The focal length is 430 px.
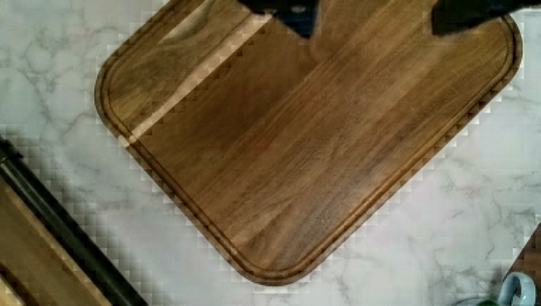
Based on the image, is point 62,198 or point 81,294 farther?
point 62,198

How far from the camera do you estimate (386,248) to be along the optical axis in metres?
0.445

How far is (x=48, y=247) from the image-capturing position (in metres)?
0.432

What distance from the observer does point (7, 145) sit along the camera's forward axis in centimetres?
41.0

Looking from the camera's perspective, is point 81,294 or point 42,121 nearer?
point 81,294

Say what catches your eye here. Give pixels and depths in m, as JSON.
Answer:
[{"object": "handle", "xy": [61, 224], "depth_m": 0.381}, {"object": "dark rounded wooden tray", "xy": [300, 140], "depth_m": 0.447}]

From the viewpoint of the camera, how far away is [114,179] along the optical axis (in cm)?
47.1

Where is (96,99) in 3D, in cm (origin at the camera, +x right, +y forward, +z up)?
(-18.6, 47.4, 5.8)

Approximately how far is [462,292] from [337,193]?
0.160 meters

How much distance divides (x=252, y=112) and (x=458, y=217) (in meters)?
0.238

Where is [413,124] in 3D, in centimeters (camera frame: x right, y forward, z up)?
(14.7, 44.1, 2.9)

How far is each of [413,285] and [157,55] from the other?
1.176 ft

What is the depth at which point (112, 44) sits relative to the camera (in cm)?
48.2

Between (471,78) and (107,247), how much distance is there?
0.417 metres

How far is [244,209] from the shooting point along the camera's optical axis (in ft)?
1.461

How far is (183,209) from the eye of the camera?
17.73 inches

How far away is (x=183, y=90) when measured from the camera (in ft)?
1.517
